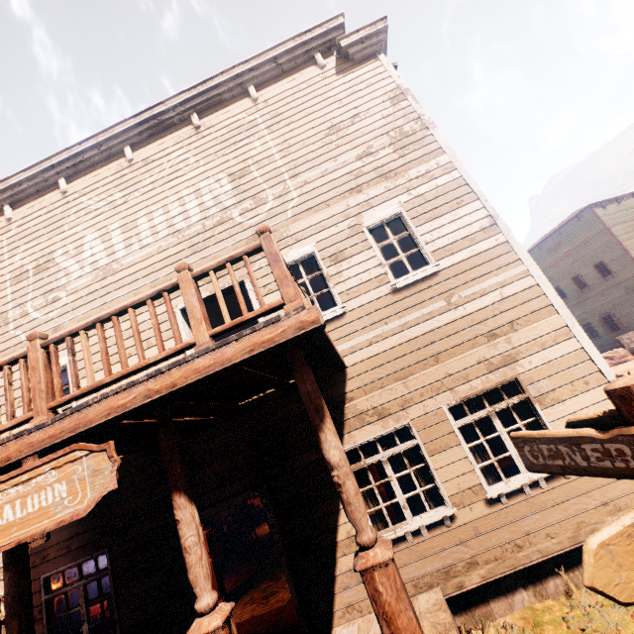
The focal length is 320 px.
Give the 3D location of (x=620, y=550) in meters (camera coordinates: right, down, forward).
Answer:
(1.43, 1.10, 1.49)

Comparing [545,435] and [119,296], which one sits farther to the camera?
[119,296]

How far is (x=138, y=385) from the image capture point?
3.05 meters

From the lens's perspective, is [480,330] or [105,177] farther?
[105,177]

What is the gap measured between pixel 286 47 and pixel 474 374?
912 centimetres

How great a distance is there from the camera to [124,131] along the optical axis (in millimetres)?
8430

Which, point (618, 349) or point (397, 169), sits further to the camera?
point (618, 349)

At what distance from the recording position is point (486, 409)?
17.9 feet

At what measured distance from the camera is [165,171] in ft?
26.7

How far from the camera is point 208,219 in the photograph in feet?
24.6

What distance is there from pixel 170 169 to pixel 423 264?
8.40m

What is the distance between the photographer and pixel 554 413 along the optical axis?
5.24 metres

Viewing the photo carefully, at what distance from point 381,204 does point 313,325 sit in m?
4.87

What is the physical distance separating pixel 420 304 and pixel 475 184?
2845 mm

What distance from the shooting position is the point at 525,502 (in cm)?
498

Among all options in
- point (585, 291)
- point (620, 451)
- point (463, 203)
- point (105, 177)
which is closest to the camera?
point (620, 451)

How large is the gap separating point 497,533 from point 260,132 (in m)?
9.57

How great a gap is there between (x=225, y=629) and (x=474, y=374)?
4.87m

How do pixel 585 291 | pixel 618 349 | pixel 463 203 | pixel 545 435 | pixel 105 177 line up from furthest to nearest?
pixel 585 291
pixel 618 349
pixel 105 177
pixel 463 203
pixel 545 435

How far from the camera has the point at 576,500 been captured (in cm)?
488

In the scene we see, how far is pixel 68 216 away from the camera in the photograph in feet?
27.2

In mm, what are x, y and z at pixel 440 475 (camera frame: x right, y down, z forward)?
(2052, 2628, 5273)

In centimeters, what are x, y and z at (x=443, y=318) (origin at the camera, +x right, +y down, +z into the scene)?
(238, 3, 596)
